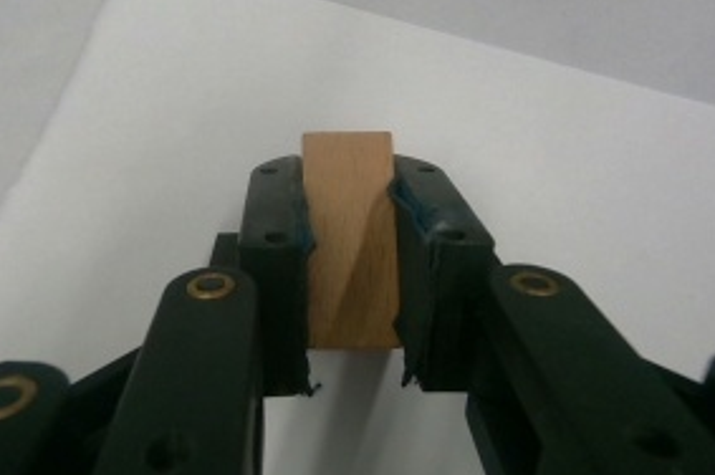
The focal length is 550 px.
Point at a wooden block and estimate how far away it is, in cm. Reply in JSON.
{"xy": [352, 241], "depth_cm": 9.8}
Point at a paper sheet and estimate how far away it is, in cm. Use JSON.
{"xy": [559, 190], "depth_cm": 11.5}
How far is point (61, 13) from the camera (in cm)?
12.4
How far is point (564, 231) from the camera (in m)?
0.113
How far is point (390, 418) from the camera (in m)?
0.105
